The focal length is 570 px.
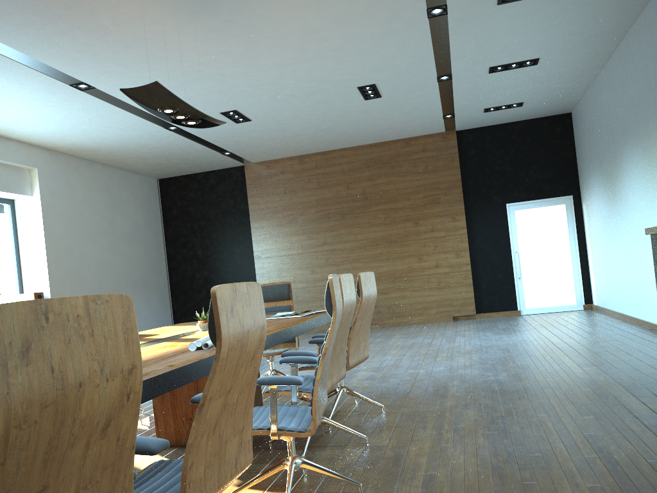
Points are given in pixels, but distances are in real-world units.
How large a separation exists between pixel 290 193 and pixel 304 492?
30.7ft

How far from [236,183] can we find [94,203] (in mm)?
3018

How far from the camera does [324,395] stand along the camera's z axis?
3.04m

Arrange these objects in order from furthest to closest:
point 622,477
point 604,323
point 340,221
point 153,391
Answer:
point 340,221 > point 604,323 > point 622,477 > point 153,391

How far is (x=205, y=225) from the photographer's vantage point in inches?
490

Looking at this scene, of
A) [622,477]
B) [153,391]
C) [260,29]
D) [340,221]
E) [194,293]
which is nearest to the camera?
[153,391]

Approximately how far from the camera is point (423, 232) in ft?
36.9

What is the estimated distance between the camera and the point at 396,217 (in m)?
11.4

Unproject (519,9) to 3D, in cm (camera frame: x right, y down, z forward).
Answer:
(202, -278, 602)

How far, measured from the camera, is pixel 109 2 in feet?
16.4

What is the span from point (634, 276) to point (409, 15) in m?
4.76

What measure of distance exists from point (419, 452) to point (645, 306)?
215 inches

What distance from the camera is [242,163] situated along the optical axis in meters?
12.0

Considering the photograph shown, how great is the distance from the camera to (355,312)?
11.6 metres

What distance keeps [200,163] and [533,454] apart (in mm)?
9766

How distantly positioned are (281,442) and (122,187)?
877 cm

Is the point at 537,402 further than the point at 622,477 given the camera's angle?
Yes

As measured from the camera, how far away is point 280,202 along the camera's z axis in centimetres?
1194

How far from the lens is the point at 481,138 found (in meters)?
11.1

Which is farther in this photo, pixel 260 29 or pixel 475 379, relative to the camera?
pixel 260 29

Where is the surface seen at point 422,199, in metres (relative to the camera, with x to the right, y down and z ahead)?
(1.86, -1.44, 11.24)

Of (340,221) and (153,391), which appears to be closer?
(153,391)

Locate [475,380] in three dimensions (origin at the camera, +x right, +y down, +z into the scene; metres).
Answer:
(1.38, 1.01, 5.33)
